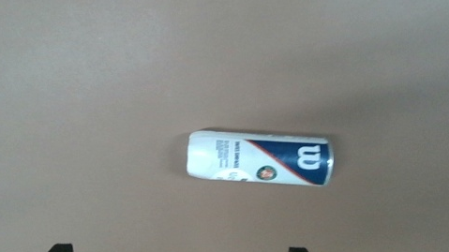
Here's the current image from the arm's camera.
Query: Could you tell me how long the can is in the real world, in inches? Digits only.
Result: 8.5
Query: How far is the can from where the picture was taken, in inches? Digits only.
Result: 20.8
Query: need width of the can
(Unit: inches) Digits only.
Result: 2.8
